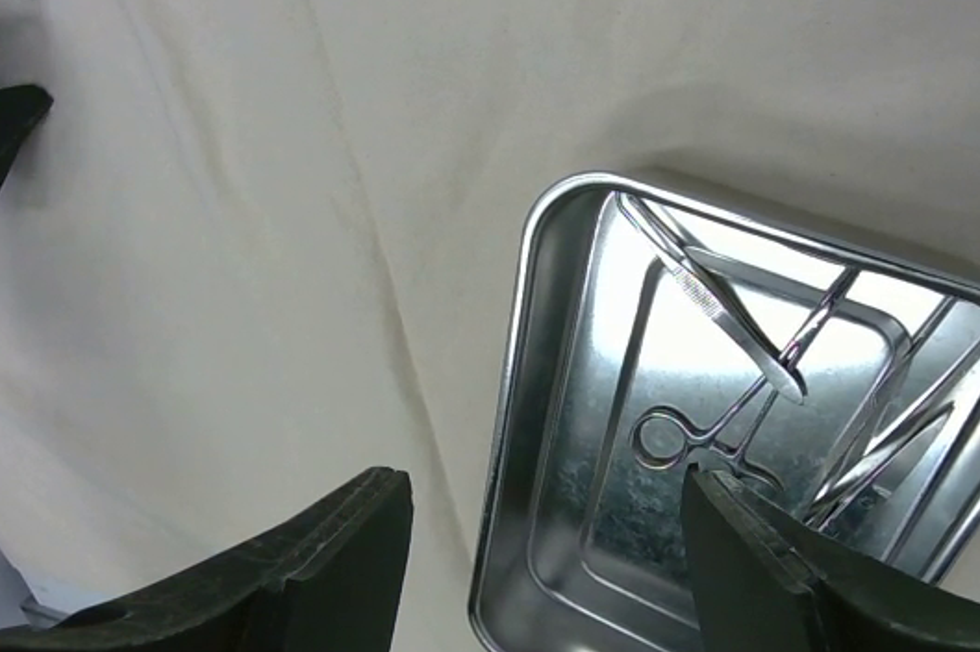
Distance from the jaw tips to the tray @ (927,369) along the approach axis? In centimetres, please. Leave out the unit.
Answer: 7.6
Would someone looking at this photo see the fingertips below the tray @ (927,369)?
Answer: yes
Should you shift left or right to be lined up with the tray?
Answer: right
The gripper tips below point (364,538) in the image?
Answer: no
